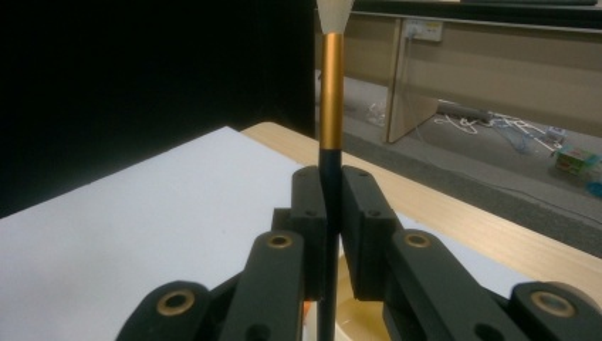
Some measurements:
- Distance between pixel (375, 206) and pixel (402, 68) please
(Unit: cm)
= 160.0
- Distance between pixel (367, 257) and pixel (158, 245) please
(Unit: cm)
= 33.6
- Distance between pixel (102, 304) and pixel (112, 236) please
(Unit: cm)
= 9.5
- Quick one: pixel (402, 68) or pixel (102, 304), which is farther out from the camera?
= pixel (402, 68)
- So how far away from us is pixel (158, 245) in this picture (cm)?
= 35.2
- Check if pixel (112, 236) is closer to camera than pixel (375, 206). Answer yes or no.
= No.
